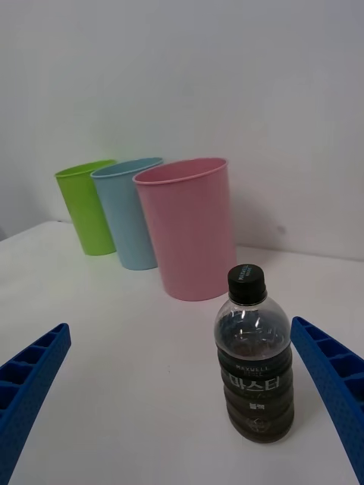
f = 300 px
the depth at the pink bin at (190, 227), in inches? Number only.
18.5
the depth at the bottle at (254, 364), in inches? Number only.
9.7
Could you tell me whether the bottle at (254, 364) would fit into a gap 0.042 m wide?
no
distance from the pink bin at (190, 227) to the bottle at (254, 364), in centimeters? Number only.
26.1
